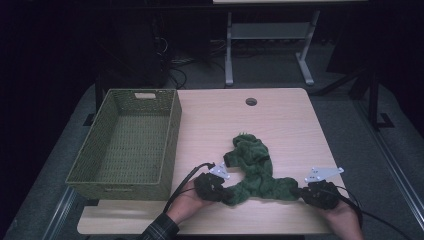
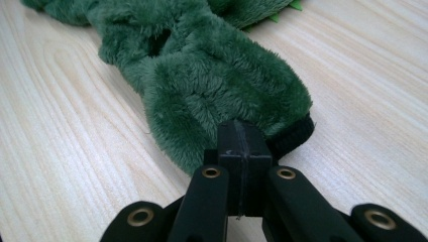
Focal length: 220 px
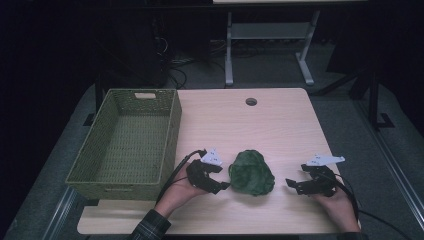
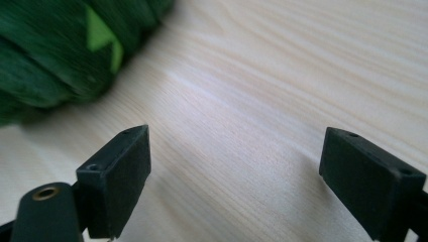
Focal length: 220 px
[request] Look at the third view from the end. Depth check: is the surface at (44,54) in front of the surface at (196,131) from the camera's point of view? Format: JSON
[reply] {"result": false}
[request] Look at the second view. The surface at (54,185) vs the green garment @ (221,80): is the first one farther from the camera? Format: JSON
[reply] {"result": true}
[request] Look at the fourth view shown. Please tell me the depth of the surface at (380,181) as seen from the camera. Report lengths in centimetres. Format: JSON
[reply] {"result_cm": 6.1}
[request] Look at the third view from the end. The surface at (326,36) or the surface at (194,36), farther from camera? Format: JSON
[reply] {"result": "surface at (326,36)"}
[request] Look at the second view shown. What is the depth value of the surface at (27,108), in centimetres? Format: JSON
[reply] {"result_cm": 13.7}
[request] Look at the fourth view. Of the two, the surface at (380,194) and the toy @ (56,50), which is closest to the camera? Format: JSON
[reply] {"result": "surface at (380,194)"}
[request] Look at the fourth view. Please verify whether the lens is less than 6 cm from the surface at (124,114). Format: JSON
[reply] {"result": false}
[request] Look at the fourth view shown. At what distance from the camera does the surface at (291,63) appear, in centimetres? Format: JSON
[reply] {"result_cm": 13.8}
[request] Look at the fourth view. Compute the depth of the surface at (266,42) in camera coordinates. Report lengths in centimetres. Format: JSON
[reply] {"result_cm": 14.7}
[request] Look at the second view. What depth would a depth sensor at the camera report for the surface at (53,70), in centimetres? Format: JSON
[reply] {"result_cm": 14.7}
